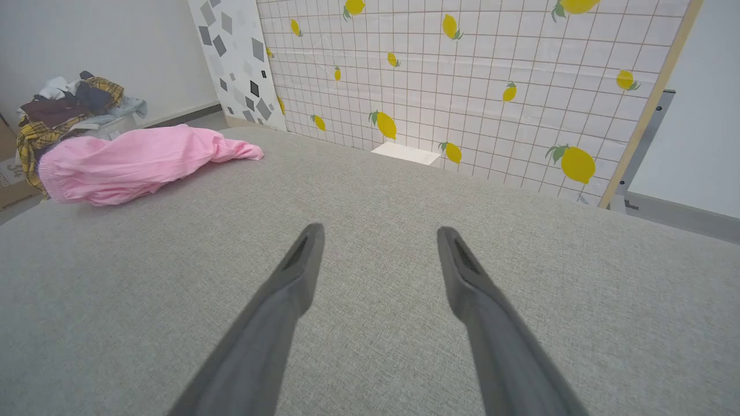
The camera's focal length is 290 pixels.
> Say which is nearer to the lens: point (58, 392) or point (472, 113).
point (58, 392)
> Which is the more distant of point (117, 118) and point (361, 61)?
point (117, 118)
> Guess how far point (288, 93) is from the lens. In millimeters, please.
1117 mm
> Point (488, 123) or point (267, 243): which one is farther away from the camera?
point (488, 123)
